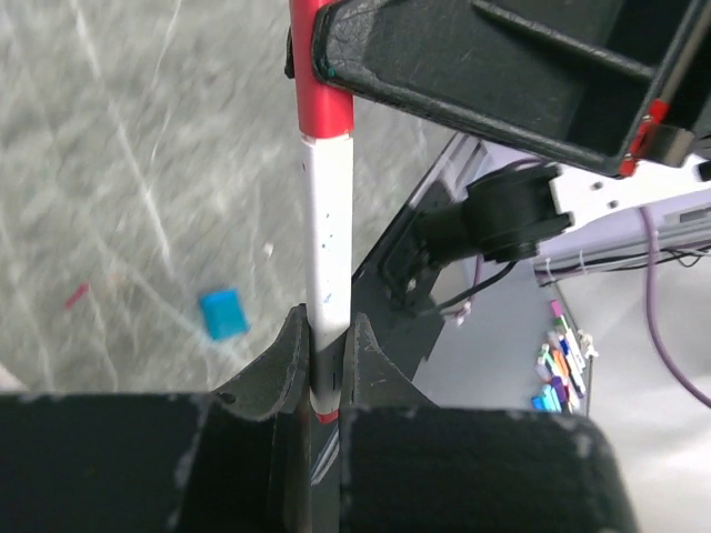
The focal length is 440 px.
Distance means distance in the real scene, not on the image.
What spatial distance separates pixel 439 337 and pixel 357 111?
26.3cm

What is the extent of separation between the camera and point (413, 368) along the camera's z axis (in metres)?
0.434

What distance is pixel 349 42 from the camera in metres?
0.080

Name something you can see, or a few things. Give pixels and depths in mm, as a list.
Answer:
- slim white pen [330,233]: 107 mm

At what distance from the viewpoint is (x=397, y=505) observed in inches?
1.20

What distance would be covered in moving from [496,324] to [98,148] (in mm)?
508

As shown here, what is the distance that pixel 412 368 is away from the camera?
1.419 ft

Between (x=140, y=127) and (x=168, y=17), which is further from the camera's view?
(x=168, y=17)

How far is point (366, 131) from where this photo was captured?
477 millimetres

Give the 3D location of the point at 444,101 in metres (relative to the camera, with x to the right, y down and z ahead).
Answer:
(0.019, -0.035, 0.091)

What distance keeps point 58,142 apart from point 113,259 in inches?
2.83

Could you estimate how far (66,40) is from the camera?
260mm

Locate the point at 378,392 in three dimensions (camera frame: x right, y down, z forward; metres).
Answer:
(0.005, 0.023, 0.081)

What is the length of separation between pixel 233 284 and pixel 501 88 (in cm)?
24.8

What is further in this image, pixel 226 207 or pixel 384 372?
pixel 226 207

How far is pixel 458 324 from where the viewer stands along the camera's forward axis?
20.42 inches

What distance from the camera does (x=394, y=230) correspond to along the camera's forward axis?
46.9 cm

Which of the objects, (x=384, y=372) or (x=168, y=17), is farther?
(x=168, y=17)
